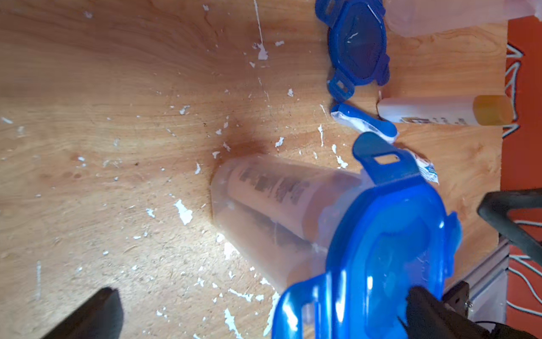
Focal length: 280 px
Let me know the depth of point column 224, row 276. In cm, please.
25.4
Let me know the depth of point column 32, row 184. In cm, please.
16.7
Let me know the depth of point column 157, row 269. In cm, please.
22.0
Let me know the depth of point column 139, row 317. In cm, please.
21.8
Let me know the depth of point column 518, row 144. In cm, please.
60.6
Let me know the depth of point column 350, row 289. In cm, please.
11.4
